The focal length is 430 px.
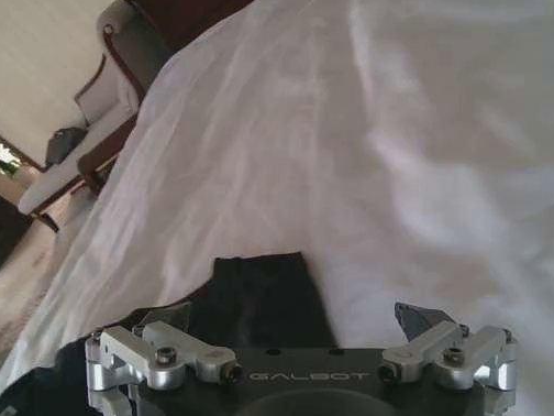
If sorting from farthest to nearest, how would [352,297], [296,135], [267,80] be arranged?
[267,80], [296,135], [352,297]

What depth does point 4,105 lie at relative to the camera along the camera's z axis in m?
3.701

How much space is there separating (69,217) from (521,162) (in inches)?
155.69

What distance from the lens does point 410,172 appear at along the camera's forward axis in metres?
0.341

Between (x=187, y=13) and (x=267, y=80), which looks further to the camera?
(x=187, y=13)

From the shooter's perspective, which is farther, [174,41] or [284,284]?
[174,41]

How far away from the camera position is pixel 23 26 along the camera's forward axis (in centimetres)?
325.2

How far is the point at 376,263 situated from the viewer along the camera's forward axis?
31.8cm

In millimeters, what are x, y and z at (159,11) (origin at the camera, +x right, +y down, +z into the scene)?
(-733, -1231, 2692)

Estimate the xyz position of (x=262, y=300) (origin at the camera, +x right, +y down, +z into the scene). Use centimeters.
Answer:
(-1.2, 7.4, 34.1)

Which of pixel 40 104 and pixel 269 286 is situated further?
pixel 40 104

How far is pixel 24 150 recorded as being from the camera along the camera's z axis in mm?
3993

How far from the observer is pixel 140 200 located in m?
0.694

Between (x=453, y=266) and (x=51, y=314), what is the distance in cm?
61.4

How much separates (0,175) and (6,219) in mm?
544

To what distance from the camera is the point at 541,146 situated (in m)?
0.276

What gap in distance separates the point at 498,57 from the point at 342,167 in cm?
15.7

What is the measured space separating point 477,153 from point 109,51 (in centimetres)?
272.2

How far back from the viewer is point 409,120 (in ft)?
1.236

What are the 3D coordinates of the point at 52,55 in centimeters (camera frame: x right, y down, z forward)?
(-178.4, -120.9, 338.9)

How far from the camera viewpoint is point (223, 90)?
810 millimetres

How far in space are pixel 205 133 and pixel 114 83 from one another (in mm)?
3023

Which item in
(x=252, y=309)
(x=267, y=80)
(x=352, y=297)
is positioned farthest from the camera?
(x=267, y=80)
